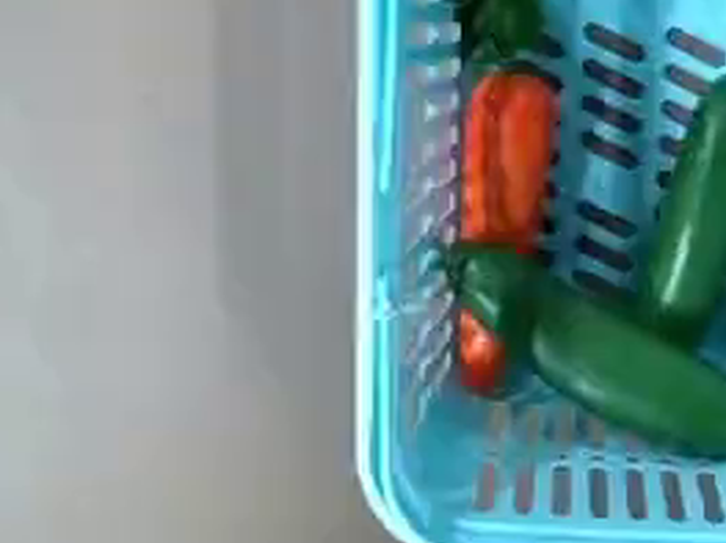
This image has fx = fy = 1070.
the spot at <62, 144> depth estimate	0.593 m
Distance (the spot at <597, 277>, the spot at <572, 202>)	0.042 m
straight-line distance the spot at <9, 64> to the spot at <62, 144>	0.047 m
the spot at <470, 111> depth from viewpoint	0.533 m
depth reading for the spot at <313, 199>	0.574 m
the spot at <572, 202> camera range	0.550 m
